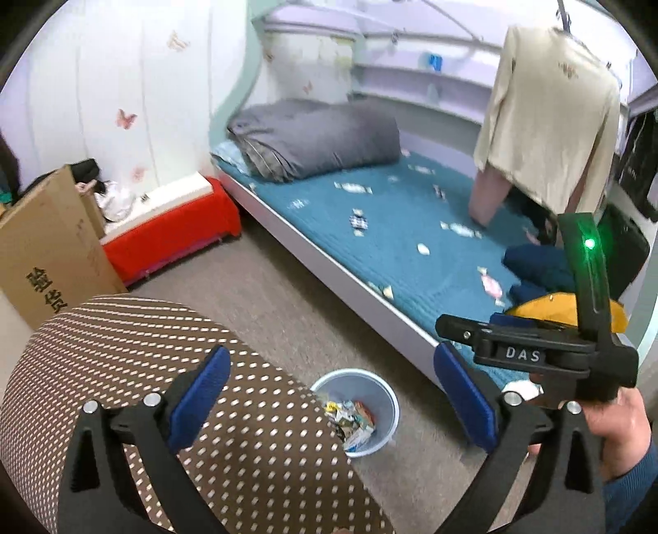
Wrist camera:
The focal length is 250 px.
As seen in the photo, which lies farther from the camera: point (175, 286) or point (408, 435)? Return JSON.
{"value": "point (175, 286)"}

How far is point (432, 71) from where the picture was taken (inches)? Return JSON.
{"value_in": 42.0}

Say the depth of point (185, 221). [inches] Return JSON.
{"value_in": 44.8}

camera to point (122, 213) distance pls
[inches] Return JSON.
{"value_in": 37.4}

